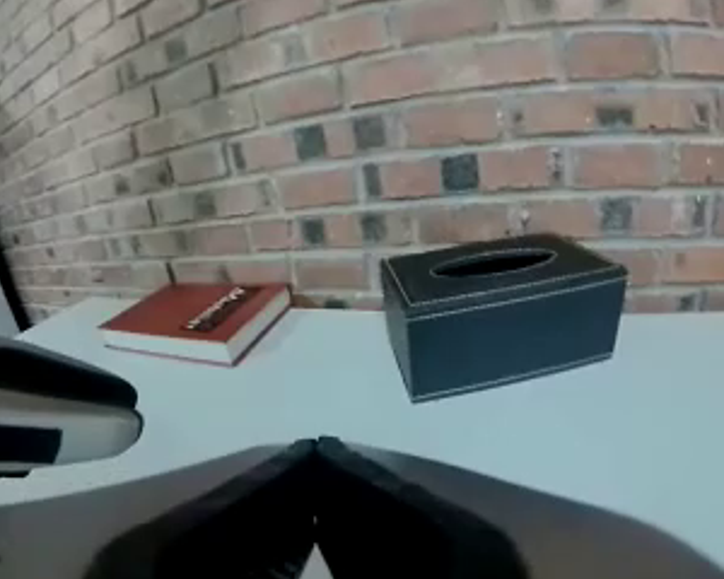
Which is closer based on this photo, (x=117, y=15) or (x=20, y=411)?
(x=20, y=411)

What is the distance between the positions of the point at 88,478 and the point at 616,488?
409mm

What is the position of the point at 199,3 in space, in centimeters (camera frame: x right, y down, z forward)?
(-21.2, -38.0, 37.2)

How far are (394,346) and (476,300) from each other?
11.7 centimetres

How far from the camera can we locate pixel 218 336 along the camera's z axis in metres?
0.398

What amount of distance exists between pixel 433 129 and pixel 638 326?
12.44 inches

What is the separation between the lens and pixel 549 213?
0.387 meters

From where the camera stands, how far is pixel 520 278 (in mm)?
294

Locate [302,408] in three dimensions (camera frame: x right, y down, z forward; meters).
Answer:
(-0.053, 0.111, 0.328)

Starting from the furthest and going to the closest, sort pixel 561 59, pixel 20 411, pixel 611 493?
pixel 561 59 > pixel 611 493 > pixel 20 411

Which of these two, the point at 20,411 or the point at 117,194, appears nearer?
the point at 20,411

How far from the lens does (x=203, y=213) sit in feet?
1.681

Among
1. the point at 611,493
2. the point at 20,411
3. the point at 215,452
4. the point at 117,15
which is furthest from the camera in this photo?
the point at 117,15

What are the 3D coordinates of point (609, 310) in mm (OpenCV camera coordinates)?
(218, 21, 295)

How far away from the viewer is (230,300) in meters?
0.485

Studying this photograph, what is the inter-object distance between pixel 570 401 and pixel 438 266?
0.543ft

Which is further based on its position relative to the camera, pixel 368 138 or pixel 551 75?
pixel 368 138

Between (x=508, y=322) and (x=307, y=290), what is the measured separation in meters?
0.304

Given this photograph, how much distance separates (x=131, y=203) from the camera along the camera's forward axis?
54.6 centimetres

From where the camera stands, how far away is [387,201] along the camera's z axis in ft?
1.423

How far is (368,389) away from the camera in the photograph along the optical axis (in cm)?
34.3

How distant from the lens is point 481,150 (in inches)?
14.94

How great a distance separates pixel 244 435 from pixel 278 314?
0.213 metres
